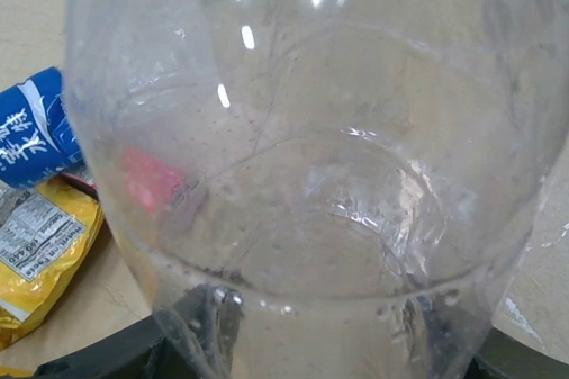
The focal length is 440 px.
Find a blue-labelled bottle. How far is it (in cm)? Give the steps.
Position in the image: (28, 138)
Edge pixels: (10, 88), (35, 185)
Span in pixels = √((35 − 10)² + (185 − 88)²) = 100 px
Real span ≈ 6.7 cm
Distance from the camera = focal length × real span ÷ span in pixels = 440 × 6.7 ÷ 100 = 29.5 cm
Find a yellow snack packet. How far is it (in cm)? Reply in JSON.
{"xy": [38, 232], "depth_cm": 31.0}
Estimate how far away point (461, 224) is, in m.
0.258
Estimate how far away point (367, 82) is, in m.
0.303
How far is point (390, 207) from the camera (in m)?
0.269
